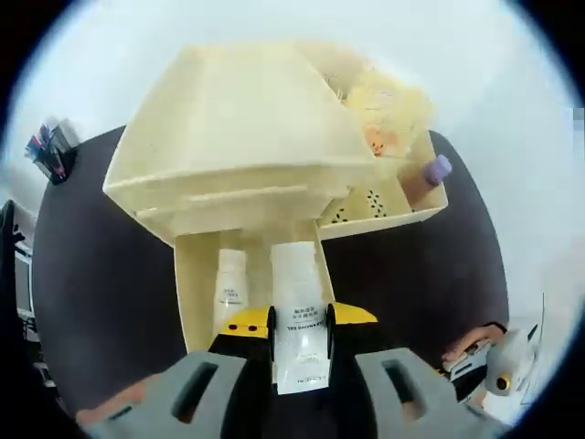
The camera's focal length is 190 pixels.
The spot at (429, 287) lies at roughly 176 millimetres from the camera.
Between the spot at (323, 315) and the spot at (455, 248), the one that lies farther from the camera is the spot at (455, 248).
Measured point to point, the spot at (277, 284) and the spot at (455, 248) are 266 millimetres apart.
